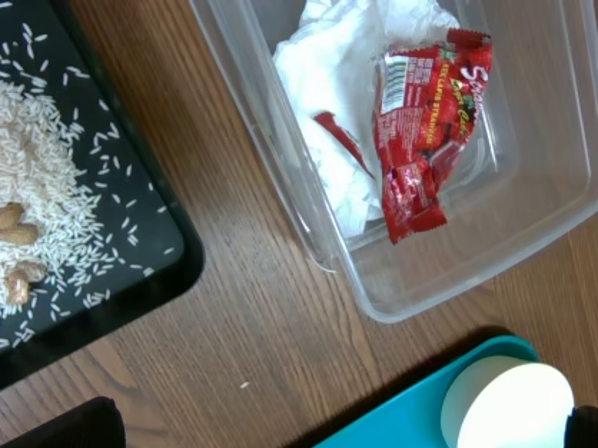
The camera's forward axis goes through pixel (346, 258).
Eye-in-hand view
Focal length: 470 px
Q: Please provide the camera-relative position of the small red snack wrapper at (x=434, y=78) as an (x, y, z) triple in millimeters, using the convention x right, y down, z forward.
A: (51, -105, 268)
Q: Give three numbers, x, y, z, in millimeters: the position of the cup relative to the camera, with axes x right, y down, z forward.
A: (132, 121, 379)
